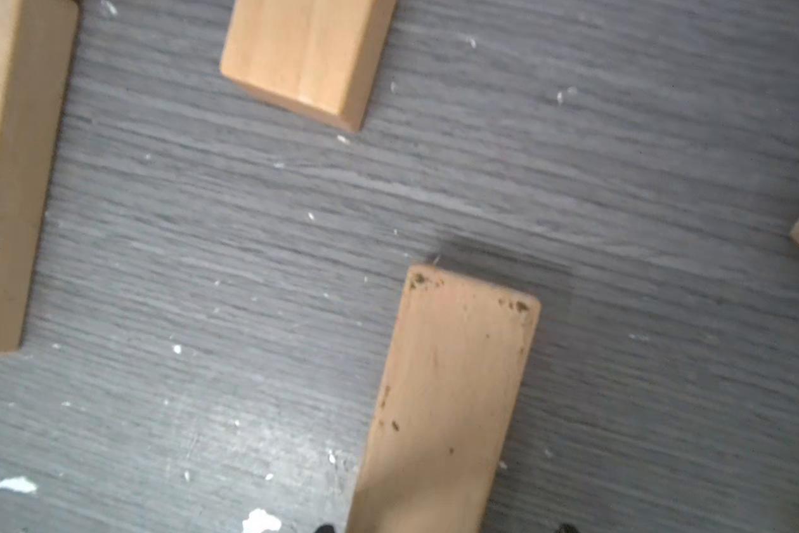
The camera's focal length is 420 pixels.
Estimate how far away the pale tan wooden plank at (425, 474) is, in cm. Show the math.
Actual size ≈ 2.6 cm
Opposite edges: (364, 458), (488, 492)
Size in pixels = sqrt((488 - 364)^2 + (492 - 458)^2) = 129 px
Distance = focal length * actual size / size in pixels = 420 * 2.6 / 129 = 8.5 cm
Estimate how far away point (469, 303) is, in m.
0.084
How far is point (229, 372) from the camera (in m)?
0.114
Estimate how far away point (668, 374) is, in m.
0.102
